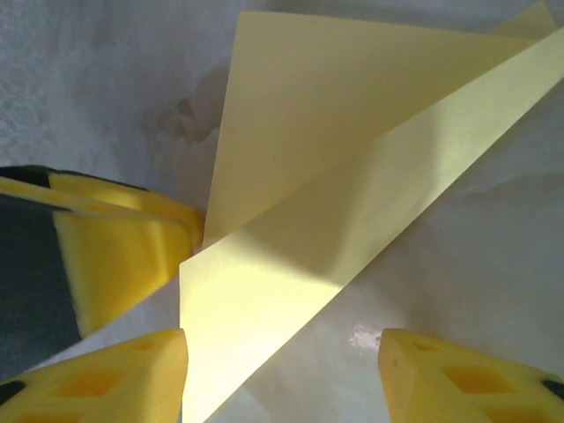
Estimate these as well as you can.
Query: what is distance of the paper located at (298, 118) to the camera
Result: 110 mm
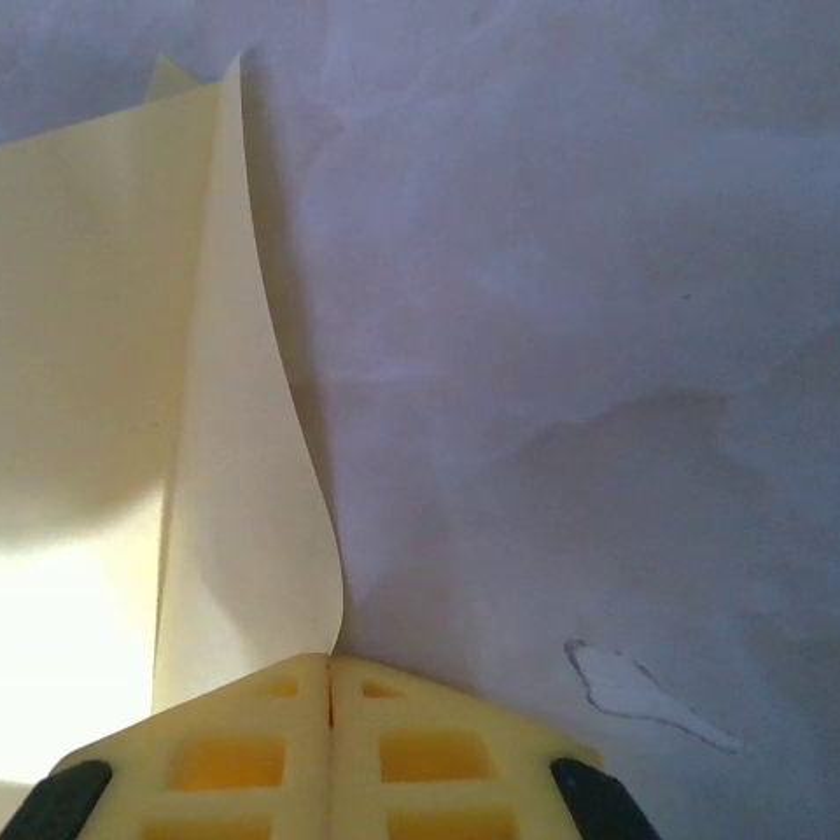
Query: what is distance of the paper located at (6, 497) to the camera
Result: 103 mm
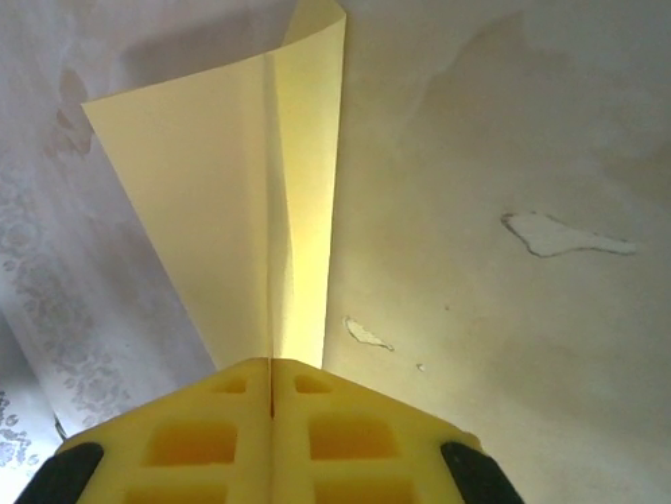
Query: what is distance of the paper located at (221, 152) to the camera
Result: 128 mm
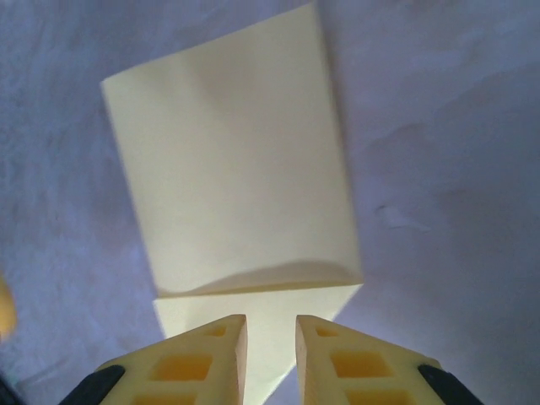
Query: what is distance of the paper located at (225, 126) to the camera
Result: 150 mm
